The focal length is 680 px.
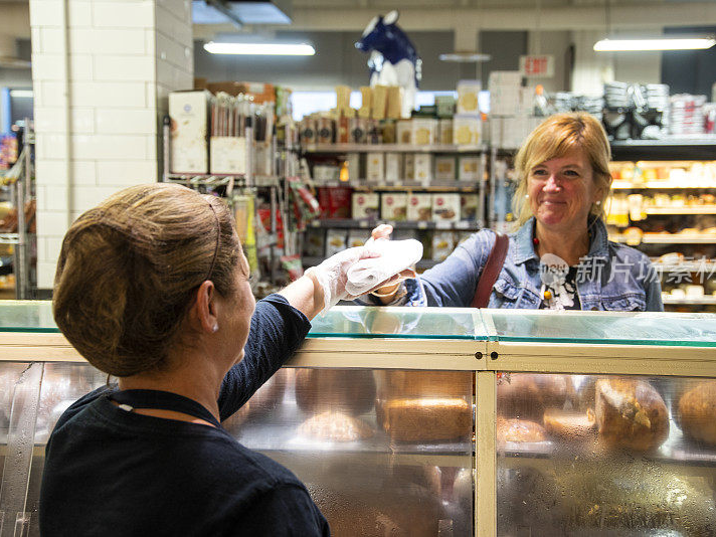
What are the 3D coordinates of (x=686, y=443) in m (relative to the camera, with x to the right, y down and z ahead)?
(0.64, 0.34, 1.33)

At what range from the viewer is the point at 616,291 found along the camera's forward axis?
2121mm

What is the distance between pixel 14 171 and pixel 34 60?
2.78 feet

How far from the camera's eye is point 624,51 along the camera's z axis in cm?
1311

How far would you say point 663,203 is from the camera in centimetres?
630

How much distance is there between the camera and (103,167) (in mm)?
4888

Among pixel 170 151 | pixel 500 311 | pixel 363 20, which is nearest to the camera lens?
pixel 500 311

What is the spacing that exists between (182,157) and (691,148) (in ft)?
14.8

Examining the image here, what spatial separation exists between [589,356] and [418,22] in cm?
1194

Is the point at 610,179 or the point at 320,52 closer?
the point at 610,179

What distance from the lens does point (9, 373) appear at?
4.52ft

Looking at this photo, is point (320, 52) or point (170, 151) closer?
point (170, 151)

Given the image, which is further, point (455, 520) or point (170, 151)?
point (170, 151)

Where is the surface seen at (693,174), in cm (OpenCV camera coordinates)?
(311, -87, 629)

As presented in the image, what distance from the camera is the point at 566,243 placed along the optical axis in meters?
2.22

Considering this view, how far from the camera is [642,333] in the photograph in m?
1.29

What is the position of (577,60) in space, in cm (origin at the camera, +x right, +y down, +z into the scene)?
(421, -398, 1300)

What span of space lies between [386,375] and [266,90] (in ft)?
17.0

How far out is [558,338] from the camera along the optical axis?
1.25 meters

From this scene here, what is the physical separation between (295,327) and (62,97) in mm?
4307

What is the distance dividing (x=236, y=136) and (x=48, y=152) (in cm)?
136

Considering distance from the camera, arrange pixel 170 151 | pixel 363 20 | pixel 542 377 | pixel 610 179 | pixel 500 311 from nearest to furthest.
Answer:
pixel 542 377, pixel 500 311, pixel 610 179, pixel 170 151, pixel 363 20

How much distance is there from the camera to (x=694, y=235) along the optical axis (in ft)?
20.4
